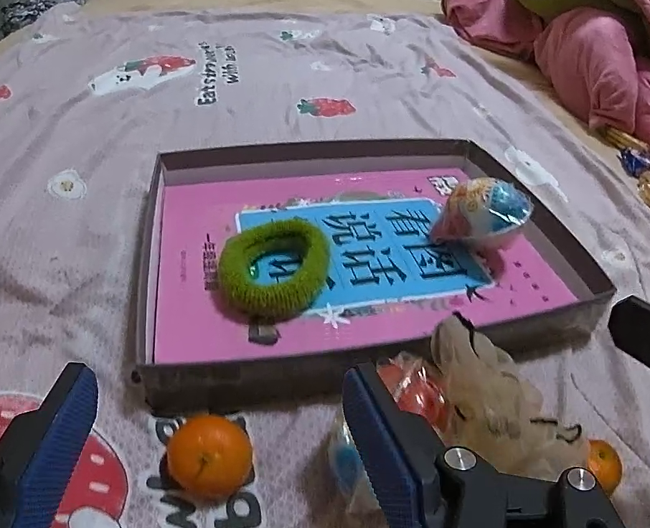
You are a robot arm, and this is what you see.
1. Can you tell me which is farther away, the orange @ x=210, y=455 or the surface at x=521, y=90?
The surface at x=521, y=90.
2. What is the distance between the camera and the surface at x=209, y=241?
Roughly 30.9 cm.
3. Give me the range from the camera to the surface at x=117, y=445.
Roughly 18.1 cm.
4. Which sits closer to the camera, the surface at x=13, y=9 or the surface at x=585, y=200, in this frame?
The surface at x=585, y=200.
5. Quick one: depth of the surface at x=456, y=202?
Roughly 30.7 cm.
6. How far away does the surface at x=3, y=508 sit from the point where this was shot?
Roughly 5.3 cm.
